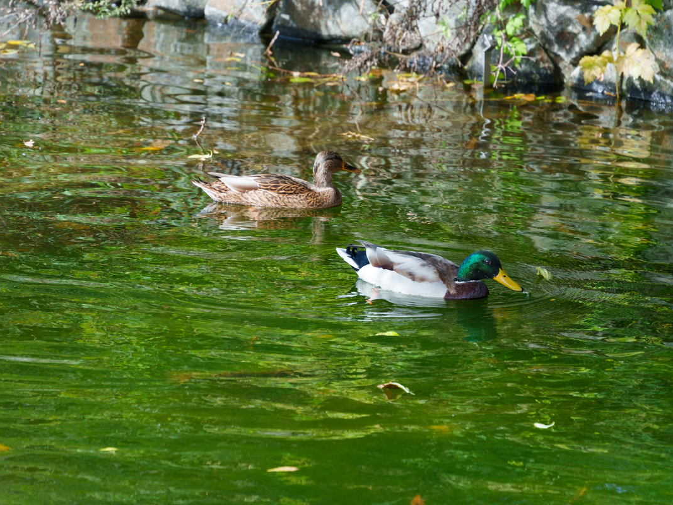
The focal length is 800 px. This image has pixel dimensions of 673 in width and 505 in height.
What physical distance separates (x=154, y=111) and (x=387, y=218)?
4.60 metres

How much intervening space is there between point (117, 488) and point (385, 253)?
273 cm

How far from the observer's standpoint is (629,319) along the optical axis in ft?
16.8

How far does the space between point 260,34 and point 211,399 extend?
13.8m

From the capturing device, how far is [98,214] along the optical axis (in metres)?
6.56

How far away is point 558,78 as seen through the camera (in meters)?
13.3

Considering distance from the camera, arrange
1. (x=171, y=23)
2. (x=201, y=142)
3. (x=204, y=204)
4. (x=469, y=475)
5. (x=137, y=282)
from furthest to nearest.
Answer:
(x=171, y=23), (x=201, y=142), (x=204, y=204), (x=137, y=282), (x=469, y=475)

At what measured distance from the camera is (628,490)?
3408mm

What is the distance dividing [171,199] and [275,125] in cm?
300

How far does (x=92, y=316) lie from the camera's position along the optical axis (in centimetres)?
483

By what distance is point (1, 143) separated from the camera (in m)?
8.36

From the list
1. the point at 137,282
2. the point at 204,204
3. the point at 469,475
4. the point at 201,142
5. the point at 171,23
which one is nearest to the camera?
the point at 469,475

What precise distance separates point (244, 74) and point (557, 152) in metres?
5.82

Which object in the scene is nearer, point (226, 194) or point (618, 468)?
point (618, 468)

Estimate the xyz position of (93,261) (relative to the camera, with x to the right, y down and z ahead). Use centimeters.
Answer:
(-169, 6, 560)

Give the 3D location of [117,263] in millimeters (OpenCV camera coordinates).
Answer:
(-1520, 77, 5587)

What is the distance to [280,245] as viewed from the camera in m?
6.23

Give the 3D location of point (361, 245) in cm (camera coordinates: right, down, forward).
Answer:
(19, -5, 615)

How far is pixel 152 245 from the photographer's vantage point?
5.96 m

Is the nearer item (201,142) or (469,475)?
(469,475)

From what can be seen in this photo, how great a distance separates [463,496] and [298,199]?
170 inches

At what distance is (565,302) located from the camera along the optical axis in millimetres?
5359

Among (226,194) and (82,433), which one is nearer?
(82,433)
